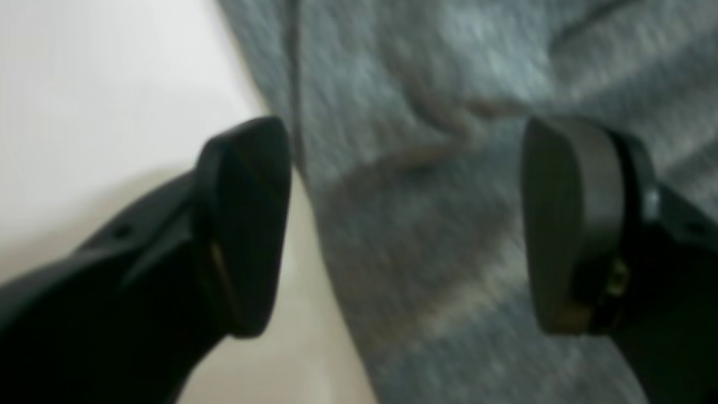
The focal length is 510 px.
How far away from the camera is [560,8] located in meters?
0.128

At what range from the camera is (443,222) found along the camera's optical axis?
5.82 inches

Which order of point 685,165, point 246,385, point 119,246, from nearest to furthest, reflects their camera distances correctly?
point 119,246 < point 685,165 < point 246,385

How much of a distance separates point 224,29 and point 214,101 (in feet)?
0.071

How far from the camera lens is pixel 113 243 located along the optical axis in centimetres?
7.8

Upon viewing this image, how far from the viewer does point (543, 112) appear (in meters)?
0.134

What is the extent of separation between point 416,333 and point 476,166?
56 millimetres

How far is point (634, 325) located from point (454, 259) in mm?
71

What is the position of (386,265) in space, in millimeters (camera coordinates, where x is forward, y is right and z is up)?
(156, 9, -19)

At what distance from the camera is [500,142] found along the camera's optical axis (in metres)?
0.138

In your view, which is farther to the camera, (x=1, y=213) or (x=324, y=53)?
(x=1, y=213)

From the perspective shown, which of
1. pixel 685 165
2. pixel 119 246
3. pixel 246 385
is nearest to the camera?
pixel 119 246

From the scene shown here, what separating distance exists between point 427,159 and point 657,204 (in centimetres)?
7.9

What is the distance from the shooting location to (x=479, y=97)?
5.34 inches

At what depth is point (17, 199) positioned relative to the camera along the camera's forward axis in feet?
0.649

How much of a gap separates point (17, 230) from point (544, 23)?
19.6 centimetres

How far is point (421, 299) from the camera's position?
15.5 cm

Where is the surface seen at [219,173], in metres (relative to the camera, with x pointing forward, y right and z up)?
(0.086, -0.022, 0.005)

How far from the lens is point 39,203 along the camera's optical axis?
0.195m

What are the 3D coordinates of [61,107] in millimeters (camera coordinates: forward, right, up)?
(180, -97, 31)

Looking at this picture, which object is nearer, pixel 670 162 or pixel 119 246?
pixel 119 246

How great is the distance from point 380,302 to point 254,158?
0.077 m

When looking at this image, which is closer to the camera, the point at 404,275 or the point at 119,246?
the point at 119,246
